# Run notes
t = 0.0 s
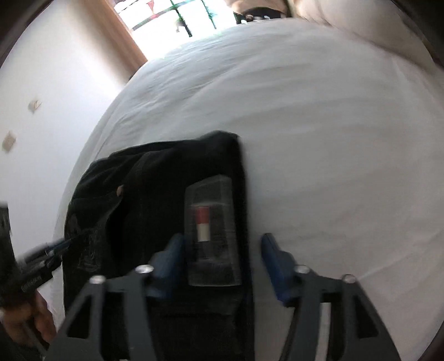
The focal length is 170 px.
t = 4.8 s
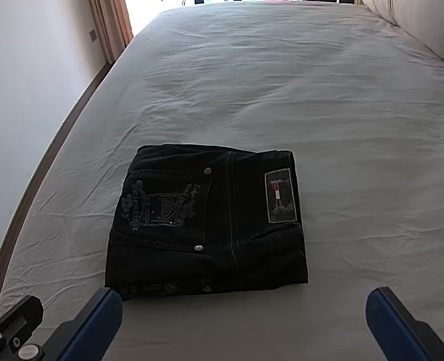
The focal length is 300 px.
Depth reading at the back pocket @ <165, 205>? about 41.7 centimeters
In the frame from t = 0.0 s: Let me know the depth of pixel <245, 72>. about 28.6 centimeters
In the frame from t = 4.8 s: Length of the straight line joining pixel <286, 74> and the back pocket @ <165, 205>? about 50.0 centimeters
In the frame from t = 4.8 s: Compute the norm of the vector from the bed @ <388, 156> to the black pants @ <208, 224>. about 34.7 centimeters
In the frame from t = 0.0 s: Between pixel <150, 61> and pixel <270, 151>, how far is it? about 106.3 centimeters
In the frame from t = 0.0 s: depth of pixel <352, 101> about 17.6 centimeters
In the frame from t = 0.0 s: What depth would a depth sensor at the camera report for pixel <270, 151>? about 17.4 centimeters
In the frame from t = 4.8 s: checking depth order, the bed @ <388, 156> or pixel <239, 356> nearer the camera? pixel <239, 356>
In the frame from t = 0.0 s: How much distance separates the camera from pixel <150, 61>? about 75.8 centimeters
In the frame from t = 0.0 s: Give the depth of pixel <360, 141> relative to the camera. about 14.5 centimeters
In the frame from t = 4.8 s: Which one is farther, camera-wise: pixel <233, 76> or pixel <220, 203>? pixel <233, 76>
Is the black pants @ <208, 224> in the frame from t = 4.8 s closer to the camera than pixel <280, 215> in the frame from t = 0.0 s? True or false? false
